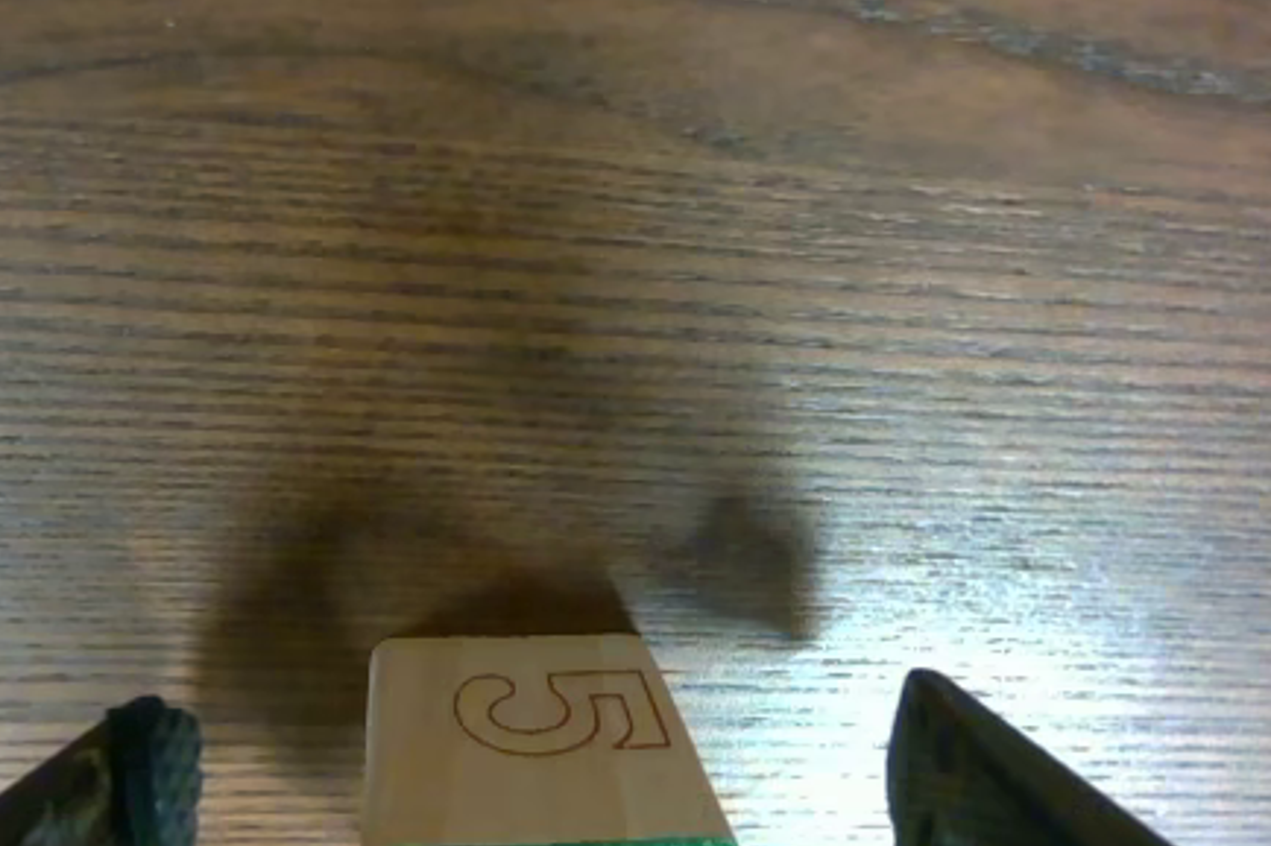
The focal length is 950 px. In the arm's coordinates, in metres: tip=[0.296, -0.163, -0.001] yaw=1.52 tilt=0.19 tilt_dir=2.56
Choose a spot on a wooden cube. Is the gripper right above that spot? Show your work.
Wooden cube: at (546, 821)
Spot straight below the gripper: (501, 746)
Error right in the image ≈ 0.002 m
Error up in the image ≈ 0.006 m, ignoring height (the point only appears below the landing spot because of the viewpoint)
Image right, in the arm's axes = (cos(yaw), sin(yaw)) = (cos(1.52), sin(1.52)) = (0.051, 0.999)
Image up, in the arm's axes = (-sin(yaw), cos(yaw)) = (-0.999, 0.051)
Move = error right * image right + error up * image up = 0.002 * (0.051, 0.999) + 0.006 * (-0.999, 0.051) = (-0.006, 0.002) m
New position = tip + move = (0.296, -0.163) + (-0.006, 0.002) = (0.290, -0.161) m
Distance to move = sqrt((-0.006)^2 + 0.002^2) = 0.006 m
Lined up (within 0.02 m)? 0.006 < 0.02, so yes
